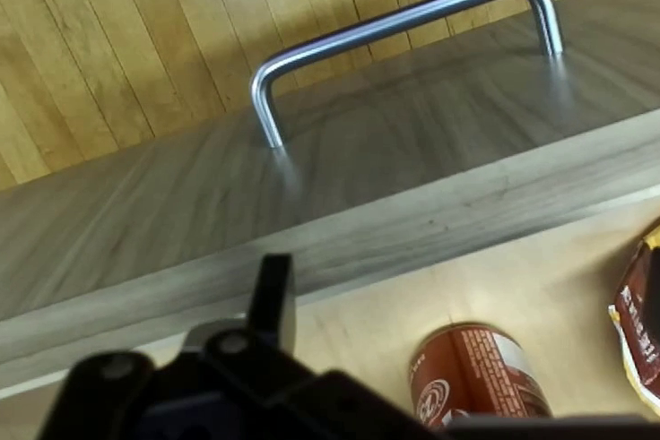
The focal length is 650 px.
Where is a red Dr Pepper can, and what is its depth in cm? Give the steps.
Location: (471, 376)
Edges: (409, 379), (528, 367)
Span in pixels = √((528 - 409)² + (379 - 367)²) = 120 px
Real span ≈ 5.3 cm
Depth = focal length × real span / span in pixels = 650 × 5.3 / 120 = 28.7 cm
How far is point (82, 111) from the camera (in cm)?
97.4
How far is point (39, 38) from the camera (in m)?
0.931
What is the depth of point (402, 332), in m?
0.309
